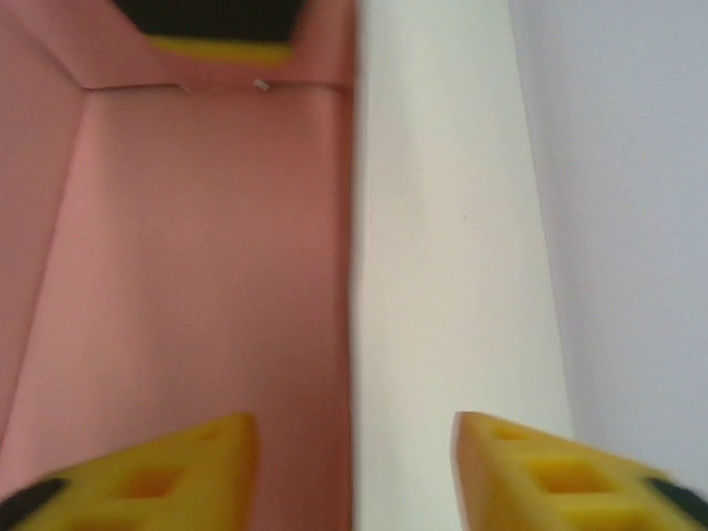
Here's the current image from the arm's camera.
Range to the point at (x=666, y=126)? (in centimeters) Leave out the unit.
42
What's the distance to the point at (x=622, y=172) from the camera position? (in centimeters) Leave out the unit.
45
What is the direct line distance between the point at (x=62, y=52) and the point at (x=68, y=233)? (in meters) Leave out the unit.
0.06
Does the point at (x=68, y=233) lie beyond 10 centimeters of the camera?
Yep
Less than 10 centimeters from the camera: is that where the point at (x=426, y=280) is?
Nope
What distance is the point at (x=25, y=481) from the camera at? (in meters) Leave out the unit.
0.13
